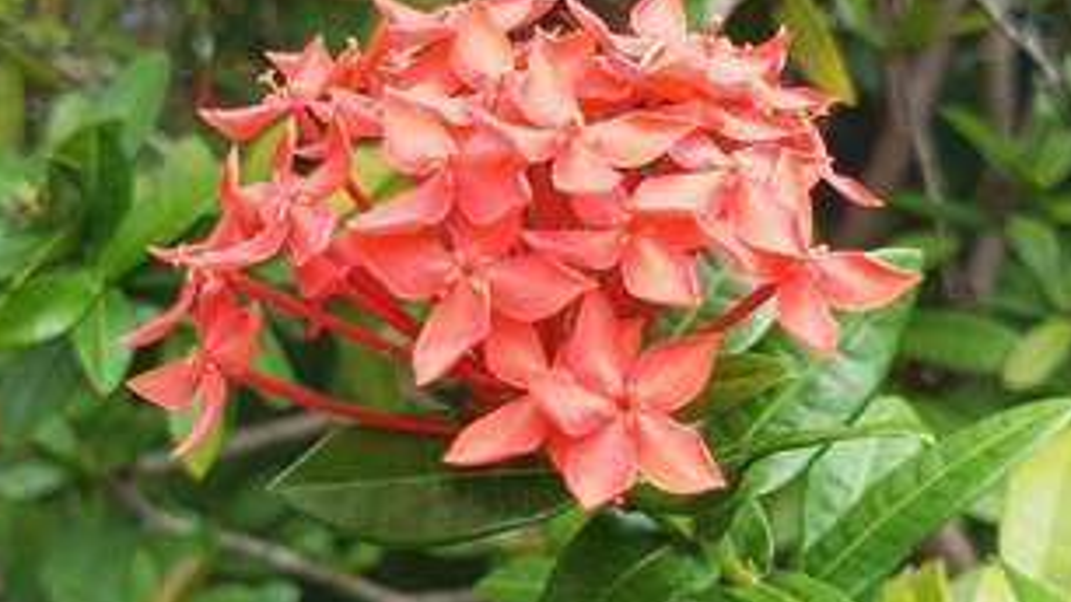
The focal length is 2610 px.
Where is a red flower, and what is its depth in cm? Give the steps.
Location: (523, 229)
Edges: (166, 250), (866, 201)
Size in the image = sqrt((866 - 166)**2 + (250 - 201)**2) = 702 px
Physical size ~ 9.2 cm
Distance = focal length * physical size / size in the image = 2610 * 9.2 / 702 = 34.2 cm
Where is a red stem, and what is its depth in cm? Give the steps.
Location: (341, 407)
Edges: (236, 379), (460, 432)
Size in the image = sqrt((460 - 236)**2 + (432 - 379)**2) = 230 px
Physical size ~ 3.2 cm
Distance = focal length * physical size / size in the image = 2610 * 3.2 / 230 = 36.3 cm
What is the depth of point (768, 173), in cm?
34.5
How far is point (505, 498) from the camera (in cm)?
35.8
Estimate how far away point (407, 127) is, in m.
0.34
